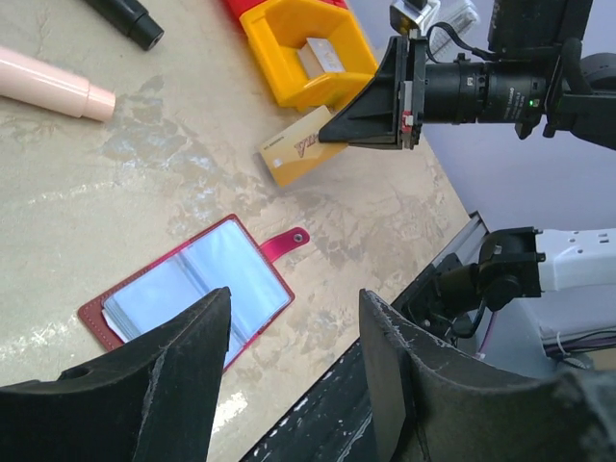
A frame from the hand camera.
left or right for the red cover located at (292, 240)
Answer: Left!
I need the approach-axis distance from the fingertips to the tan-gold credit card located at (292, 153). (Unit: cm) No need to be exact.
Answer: I'd say 24 centimetres.
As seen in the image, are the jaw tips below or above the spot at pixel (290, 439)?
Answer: In the image, the jaw tips are above the spot at pixel (290, 439).
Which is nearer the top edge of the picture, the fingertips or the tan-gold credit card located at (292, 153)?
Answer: The tan-gold credit card located at (292, 153) is closer to the top edge than the fingertips.
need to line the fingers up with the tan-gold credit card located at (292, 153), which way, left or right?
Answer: Going by the photo, left.
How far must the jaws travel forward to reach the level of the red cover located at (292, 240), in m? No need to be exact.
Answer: 0.16 metres in the pointing direction.
